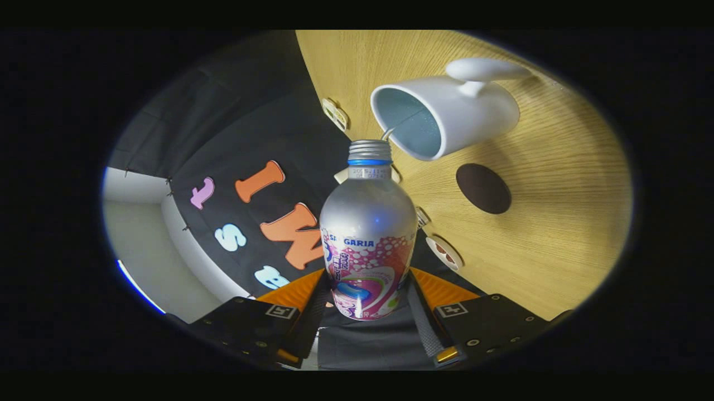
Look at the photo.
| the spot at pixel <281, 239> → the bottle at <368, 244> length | 28.3 in |
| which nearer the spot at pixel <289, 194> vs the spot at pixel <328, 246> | the spot at pixel <328, 246> |
